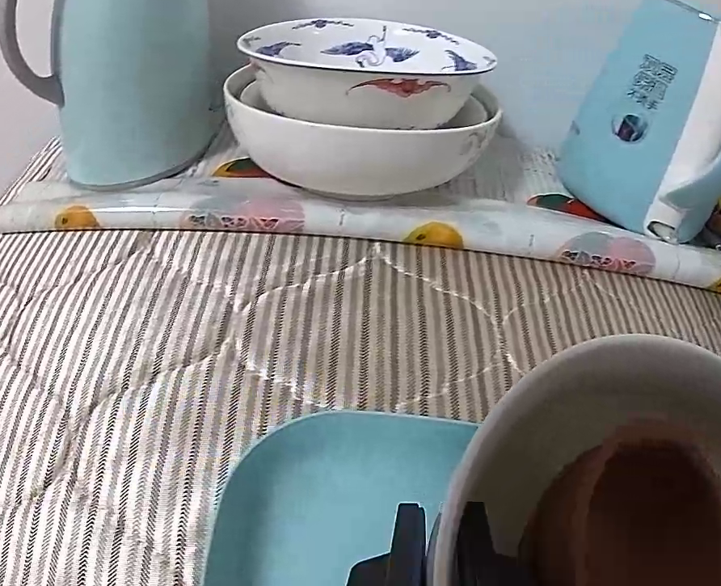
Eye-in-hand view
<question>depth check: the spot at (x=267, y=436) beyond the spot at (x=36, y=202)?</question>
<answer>no</answer>
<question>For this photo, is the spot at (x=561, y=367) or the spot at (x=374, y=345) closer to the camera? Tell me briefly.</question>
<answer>Looks like the spot at (x=561, y=367).</answer>
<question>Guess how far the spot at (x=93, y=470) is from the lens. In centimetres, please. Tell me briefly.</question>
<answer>The depth is 20.3 cm.</answer>
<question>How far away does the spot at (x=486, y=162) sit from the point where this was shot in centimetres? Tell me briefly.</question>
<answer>41.4 cm.</answer>
